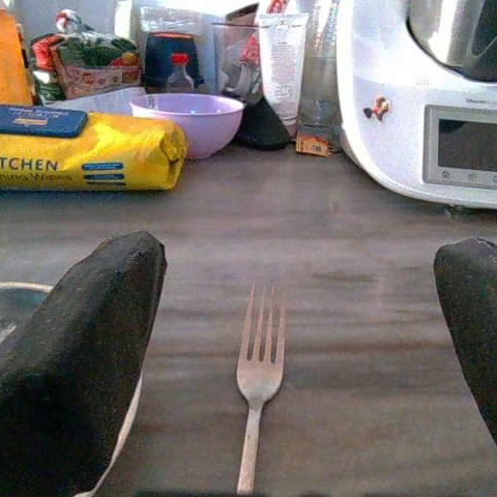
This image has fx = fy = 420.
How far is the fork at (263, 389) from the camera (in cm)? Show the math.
Real span ≈ 1.9 cm
Edges: (237, 388), (278, 390)
Apparent span = √((278 - 237)² + (390 - 388)²) = 41 px
Depth = focal length · real span / apparent span = 420 · 1.9 / 41 = 19.5 cm
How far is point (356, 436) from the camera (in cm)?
17.8
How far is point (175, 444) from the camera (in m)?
0.169
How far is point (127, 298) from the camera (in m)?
0.077
